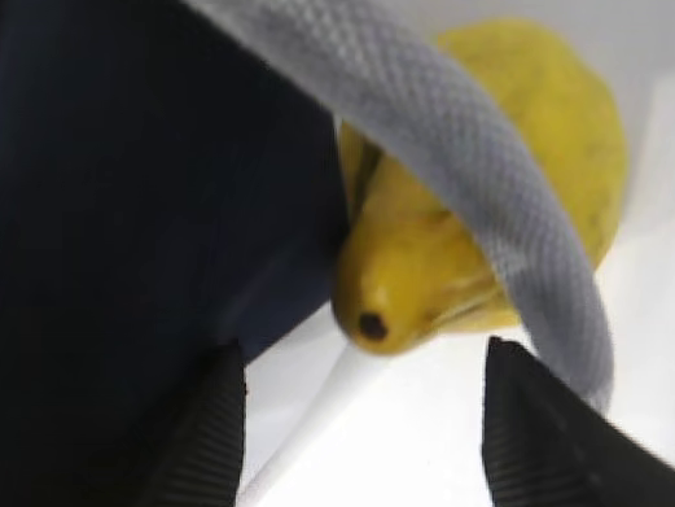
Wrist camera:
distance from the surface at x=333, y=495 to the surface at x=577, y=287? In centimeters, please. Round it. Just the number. 17
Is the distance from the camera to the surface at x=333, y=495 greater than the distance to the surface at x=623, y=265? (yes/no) yes
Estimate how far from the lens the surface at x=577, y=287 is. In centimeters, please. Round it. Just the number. 11
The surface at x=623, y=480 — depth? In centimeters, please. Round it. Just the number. 7
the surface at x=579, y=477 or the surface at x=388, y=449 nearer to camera surface at x=579, y=477
